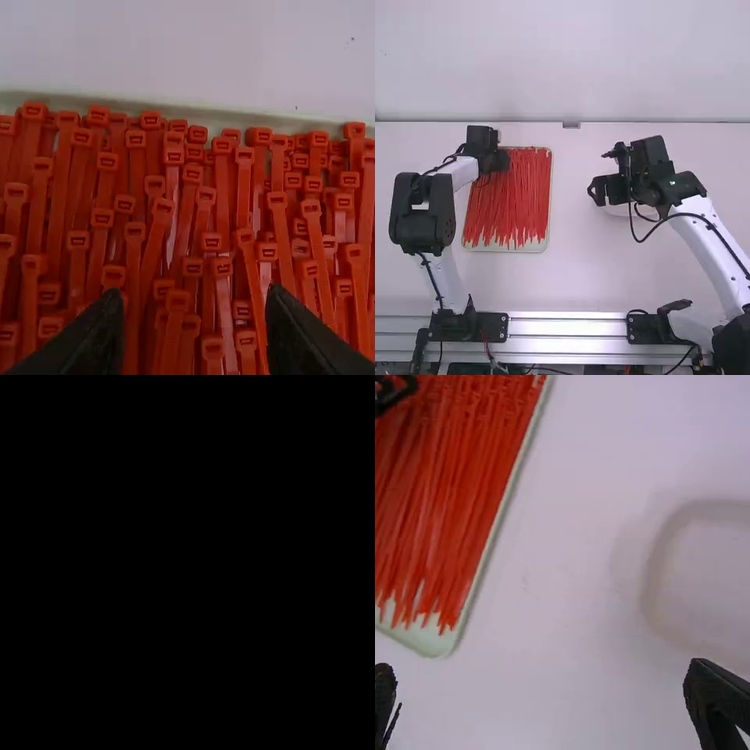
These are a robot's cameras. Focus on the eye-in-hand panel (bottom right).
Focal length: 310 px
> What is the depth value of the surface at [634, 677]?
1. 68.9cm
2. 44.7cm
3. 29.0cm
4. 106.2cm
3
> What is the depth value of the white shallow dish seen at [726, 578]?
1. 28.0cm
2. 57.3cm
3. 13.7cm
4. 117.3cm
1
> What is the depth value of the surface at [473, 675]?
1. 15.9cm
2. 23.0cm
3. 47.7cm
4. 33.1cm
4
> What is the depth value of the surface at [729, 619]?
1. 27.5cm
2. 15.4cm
1
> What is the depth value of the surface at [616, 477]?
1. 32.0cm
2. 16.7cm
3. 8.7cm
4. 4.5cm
1
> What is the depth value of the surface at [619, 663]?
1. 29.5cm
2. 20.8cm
1
